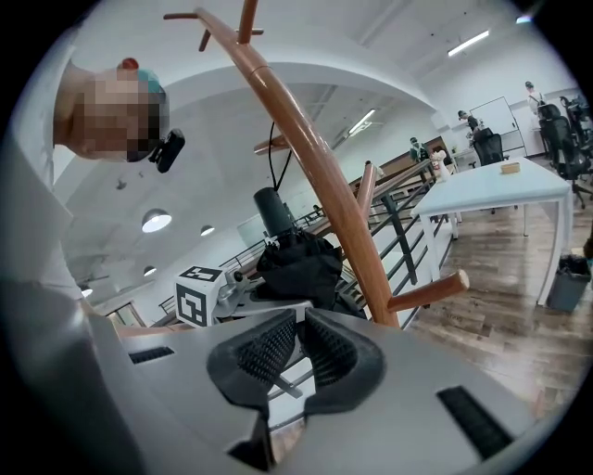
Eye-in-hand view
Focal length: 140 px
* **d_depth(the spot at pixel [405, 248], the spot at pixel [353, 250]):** 87 cm
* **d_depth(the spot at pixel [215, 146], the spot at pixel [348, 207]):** 288 cm
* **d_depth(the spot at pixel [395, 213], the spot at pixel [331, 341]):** 90 cm
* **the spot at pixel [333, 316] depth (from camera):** 9 cm
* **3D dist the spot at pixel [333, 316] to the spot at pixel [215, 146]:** 448 cm
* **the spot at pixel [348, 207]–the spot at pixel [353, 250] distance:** 5 cm
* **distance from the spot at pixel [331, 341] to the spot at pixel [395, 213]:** 119 cm
